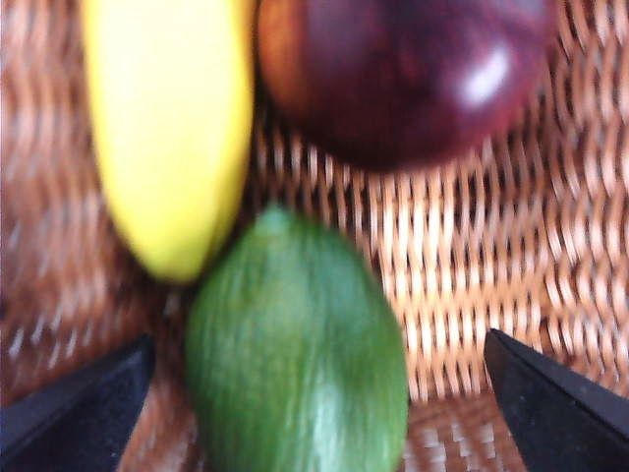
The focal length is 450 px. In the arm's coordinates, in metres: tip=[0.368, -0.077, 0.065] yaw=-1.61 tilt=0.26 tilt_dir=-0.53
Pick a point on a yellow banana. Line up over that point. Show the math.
Yellow banana: at (168, 129)
Spot straight below the gripper: (325, 343)
Error right in the picture ≈ -0.036 m
Error up in the picture ≈ 0.057 m
Picture right, in the arm's axes = (cos(yaw), sin(yaw)) = (cos(-1.61), sin(-1.61)) = (-0.039, -0.999)
Picture up, in the arm's axes = (-sin(yaw), cos(yaw)) = (0.999, -0.039)
Move = error right * picture right + error up * picture up = -0.036 * (-0.039, -0.999) + 0.057 * (0.999, -0.039) = (0.058, 0.034) m
Goal = tip + move = (0.368, -0.077) + (0.058, 0.034) = (0.426, -0.043) m
Distance to move = sqrt(0.058^2 + 0.034^2) = 0.067 m
Lined up already (within 0.02 m)? 0.067 >= 0.02, so no
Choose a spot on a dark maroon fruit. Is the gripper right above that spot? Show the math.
Dark maroon fruit: at (403, 69)
Spot straight below the gripper: (325, 343)
Error right in the picture ≈ 0.013 m
Error up in the picture ≈ 0.067 m
Picture right, in the arm's axes = (cos(yaw), sin(yaw)) = (cos(-1.61), sin(-1.61)) = (-0.039, -0.999)
Picture up, in the arm's axes = (-sin(yaw), cos(yaw)) = (0.999, -0.039)
Move = error right * picture right + error up * picture up = 0.013 * (-0.039, -0.999) + 0.067 * (0.999, -0.039) = (0.066, -0.016) m
Goal = tip + move = (0.368, -0.077) + (0.066, -0.016) = (0.434, -0.093) m
Distance to move = sqrt(0.066^2 + (-0.016)^2) = 0.068 m
Lined up (within 0.02 m)? 0.068 >= 0.02, so no
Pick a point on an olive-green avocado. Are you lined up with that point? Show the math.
Olive-green avocado: at (296, 344)
Spot straight below the gripper: (325, 343)
Error right in the picture ≈ -0.009 m
Error up in the picture ≈ 0.009 m
Picture right, in the arm's axes = (cos(yaw), sin(yaw)) = (cos(-1.61), sin(-1.61)) = (-0.039, -0.999)
Picture up, in the arm's axes = (-sin(yaw), cos(yaw)) = (0.999, -0.039)
Move = error right * picture right + error up * picture up = -0.009 * (-0.039, -0.999) + 0.009 * (0.999, -0.039) = (0.009, 0.009) m
Goal = tip + move = (0.368, -0.077) + (0.009, 0.009) = (0.377, -0.068) m
Distance to move = sqrt(0.009^2 + 0.009^2) = 0.013 m
Lined up (within 0.02 m)? 0.013 < 0.02, so yes
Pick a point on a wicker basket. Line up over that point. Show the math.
Wicker basket: at (472, 256)
Spot straight below the gripper: (325, 343)
Error right in the picture ≈ 0.058 m
Error up in the picture ≈ 0.016 m
Picture right, in the arm's axes = (cos(yaw), sin(yaw)) = (cos(-1.61), sin(-1.61)) = (-0.039, -0.999)
Picture up, in the arm's axes = (-sin(yaw), cos(yaw)) = (0.999, -0.039)
Move = error right * picture right + error up * picture up = 0.058 * (-0.039, -0.999) + 0.016 * (0.999, -0.039) = (0.014, -0.059) m
Goal = tip + move = (0.368, -0.077) + (0.014, -0.059) = (0.382, -0.136) m
Distance to move = sqrt(0.014^2 + (-0.059)^2) = 0.061 m
Lined up already (within 0.02 m)? 0.061 >= 0.02, so no
